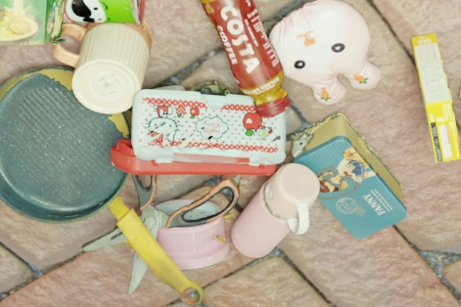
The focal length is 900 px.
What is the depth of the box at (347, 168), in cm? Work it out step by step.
Opposite edges: (308, 127), (388, 227)
True size across the view ≈ 16.9 cm
Size in the image = √((388 - 308)² + (227 - 127)²) = 128 px
Distance = focal length · true size / size in the image = 900 · 16.9 / 128 = 118.8 cm
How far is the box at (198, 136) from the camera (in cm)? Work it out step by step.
Opposite edges: (111, 149), (285, 148)
True size across the view ≈ 20.7 cm
Size in the image = √((285 - 111)² + (149 - 148)²) = 174 px
Distance = focal length · true size / size in the image = 900 · 20.7 / 174 = 107.1 cm
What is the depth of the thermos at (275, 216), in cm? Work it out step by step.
Opposite edges: (312, 171), (246, 256)
True size across the view ≈ 14.0 cm
Size in the image = √((312 - 246)² + (256 - 171)²) = 108 px
Distance = focal length · true size / size in the image = 900 · 14.0 / 108 = 116.7 cm
